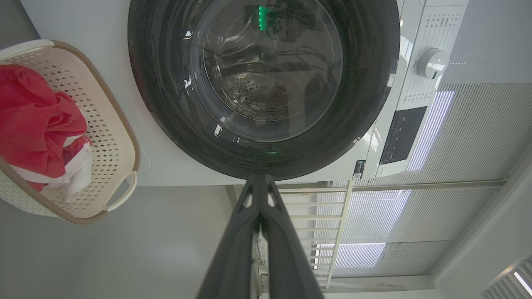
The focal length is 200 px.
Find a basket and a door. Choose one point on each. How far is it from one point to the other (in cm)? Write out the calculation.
Basket: at (120, 136), depth ≈ 46.1 cm
Door: at (166, 124), depth ≈ 42.2 cm
Gap in the image plane ≈ 13.0 cm
Depth gap = 46.1 - 42.2 = 3.9 cm
Straight-line distance = sqrt(gap in the image plane^2 + depth gap^2) = sqrt(13.0^2 + 3.9^2) = 13.6 cm
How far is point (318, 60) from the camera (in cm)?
40.4
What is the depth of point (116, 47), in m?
0.39
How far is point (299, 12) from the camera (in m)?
0.36
